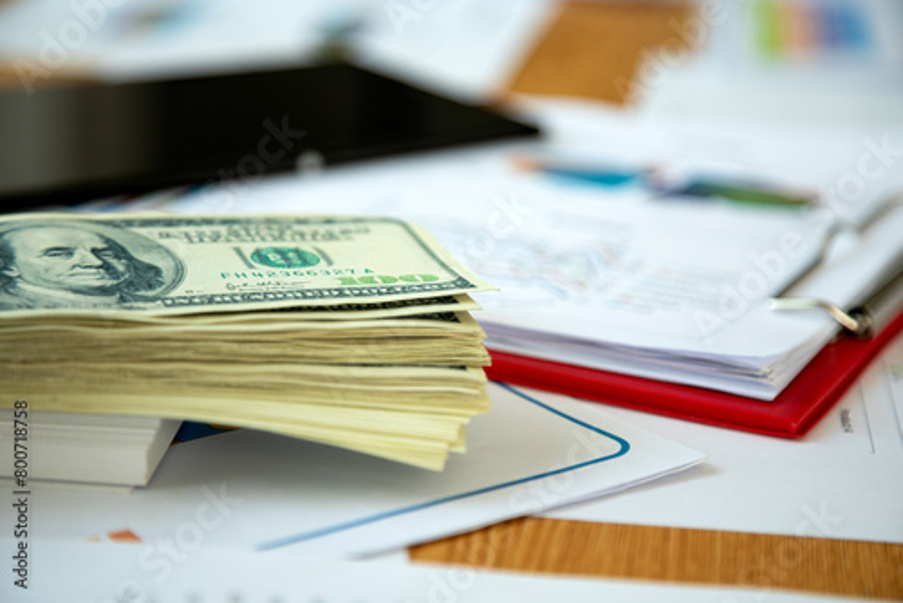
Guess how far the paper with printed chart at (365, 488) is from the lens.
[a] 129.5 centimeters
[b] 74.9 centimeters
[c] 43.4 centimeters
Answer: c
